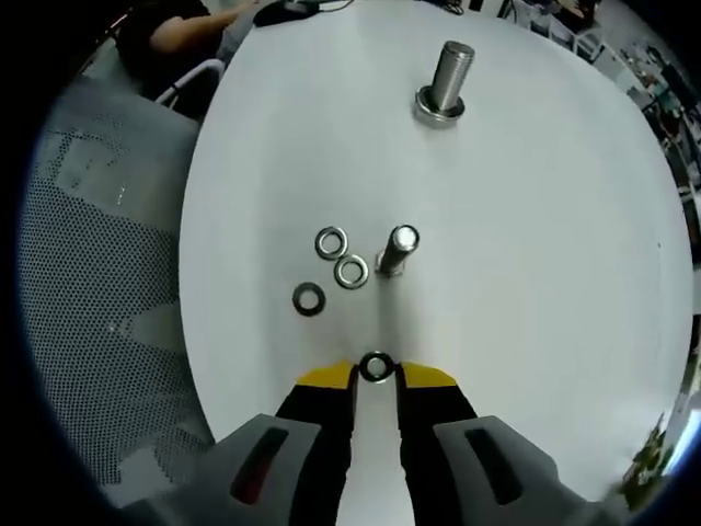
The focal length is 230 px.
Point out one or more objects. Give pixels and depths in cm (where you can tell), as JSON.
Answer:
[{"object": "dark washer", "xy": [375, 367], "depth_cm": 12.1}, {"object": "round white table", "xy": [526, 274], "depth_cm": 12.8}, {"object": "small threaded stud", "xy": [401, 250], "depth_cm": 6.9}, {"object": "grey mesh chair", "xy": [99, 307]}, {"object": "person", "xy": [175, 34]}]

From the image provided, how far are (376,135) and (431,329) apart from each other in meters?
0.130

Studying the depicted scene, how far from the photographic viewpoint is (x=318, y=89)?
0.151 meters

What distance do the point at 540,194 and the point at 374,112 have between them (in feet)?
0.465

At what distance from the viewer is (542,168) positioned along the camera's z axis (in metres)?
0.140

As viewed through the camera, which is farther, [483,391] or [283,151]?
[283,151]

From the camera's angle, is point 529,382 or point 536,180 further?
point 536,180

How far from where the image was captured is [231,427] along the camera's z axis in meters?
0.113

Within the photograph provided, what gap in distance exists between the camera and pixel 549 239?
0.131m

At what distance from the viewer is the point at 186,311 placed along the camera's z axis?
12.6 cm

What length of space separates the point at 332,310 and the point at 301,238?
1.80 inches

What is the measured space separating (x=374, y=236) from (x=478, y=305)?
0.075m

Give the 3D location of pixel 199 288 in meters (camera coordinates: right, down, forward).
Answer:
(-0.116, 0.018, 0.128)

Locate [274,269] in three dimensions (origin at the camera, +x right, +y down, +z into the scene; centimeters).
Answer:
(-5.5, 0.4, 13.0)

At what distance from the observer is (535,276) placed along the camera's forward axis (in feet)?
0.418

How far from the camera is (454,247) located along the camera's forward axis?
0.131 meters

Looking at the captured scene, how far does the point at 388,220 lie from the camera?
0.133 meters
